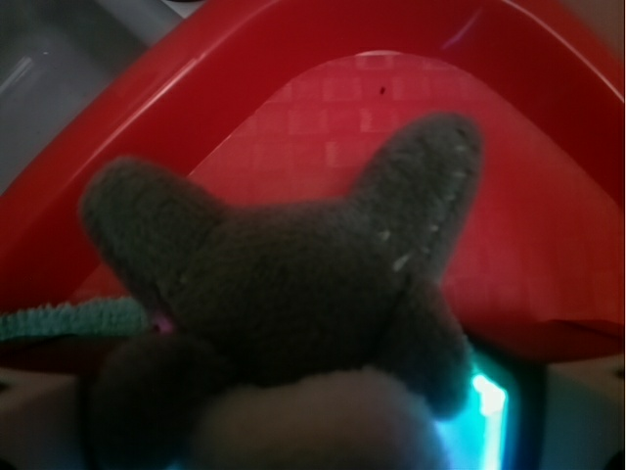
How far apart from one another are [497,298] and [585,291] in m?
0.02

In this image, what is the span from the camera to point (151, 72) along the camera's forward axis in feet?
0.21

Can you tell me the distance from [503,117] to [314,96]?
0.05m

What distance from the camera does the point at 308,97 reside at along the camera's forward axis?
82 millimetres

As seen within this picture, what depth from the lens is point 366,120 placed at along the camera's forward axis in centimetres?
8.1

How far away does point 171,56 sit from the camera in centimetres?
6.6

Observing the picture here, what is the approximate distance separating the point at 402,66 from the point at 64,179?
0.277 feet

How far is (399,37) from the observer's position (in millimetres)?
80

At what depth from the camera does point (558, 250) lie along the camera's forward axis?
7.5 cm

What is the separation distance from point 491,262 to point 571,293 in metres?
0.02

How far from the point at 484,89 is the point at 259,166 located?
0.06 m

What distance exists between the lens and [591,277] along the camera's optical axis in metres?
0.07

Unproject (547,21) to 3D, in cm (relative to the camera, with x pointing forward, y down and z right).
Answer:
(6.5, -4.9, 5.6)

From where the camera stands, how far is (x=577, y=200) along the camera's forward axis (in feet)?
0.25

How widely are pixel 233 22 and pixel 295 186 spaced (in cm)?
3.8

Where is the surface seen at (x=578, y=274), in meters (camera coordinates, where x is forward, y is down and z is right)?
(0.074, 0.009, 0.070)

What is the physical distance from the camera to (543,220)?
0.250 ft

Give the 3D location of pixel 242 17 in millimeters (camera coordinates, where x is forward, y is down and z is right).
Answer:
(67, -48, -12)
